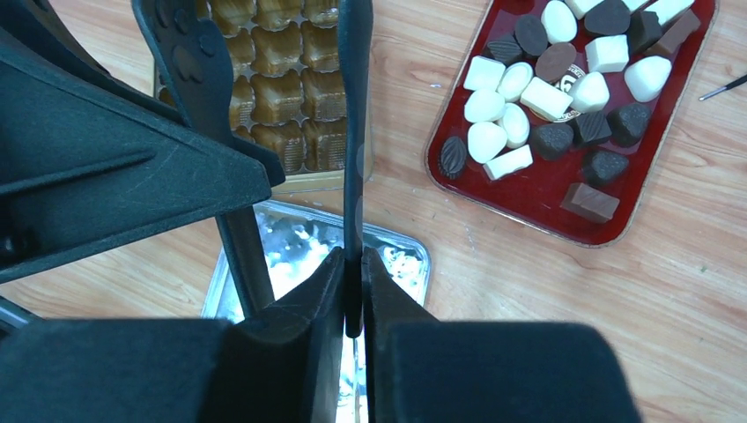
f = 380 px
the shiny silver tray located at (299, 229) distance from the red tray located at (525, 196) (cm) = 19.9
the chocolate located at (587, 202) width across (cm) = 2.3
